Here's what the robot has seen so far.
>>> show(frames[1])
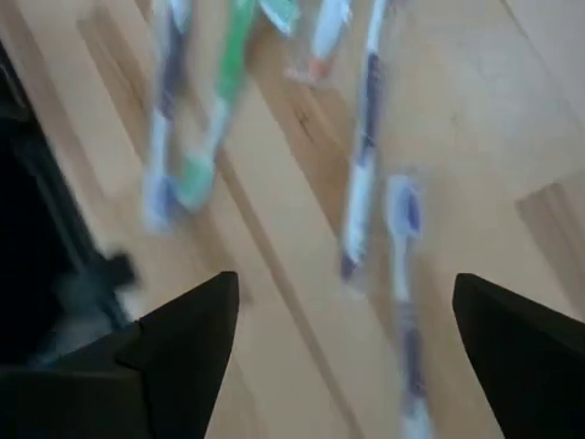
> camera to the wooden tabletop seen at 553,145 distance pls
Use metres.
0.188 m
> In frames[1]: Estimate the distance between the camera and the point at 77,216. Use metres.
0.256 m
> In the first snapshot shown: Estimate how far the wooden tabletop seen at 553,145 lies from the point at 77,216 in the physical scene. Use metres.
0.275 m
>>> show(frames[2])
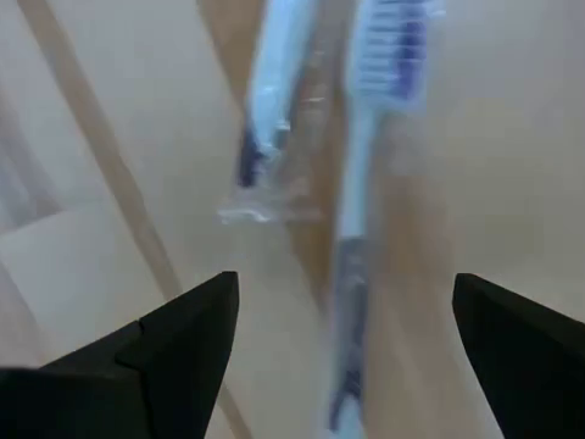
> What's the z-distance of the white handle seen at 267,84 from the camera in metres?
0.094 m
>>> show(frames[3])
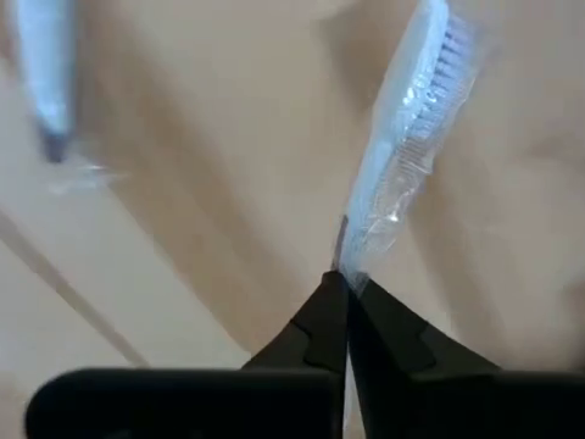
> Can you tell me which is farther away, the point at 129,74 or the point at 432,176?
the point at 432,176
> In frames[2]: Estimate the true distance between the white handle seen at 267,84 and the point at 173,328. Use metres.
0.058 m
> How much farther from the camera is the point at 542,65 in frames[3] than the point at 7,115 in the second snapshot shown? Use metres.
0.027 m
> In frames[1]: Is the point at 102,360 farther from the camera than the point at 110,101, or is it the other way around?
the point at 110,101
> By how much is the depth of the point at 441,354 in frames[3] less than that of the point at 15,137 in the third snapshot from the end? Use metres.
0.198 m
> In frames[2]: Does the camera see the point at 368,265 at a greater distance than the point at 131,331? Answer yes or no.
yes
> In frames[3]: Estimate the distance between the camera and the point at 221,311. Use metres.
0.165 m
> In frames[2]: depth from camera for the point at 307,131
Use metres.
0.102 m
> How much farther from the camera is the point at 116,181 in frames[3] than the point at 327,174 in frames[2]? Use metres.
0.033 m
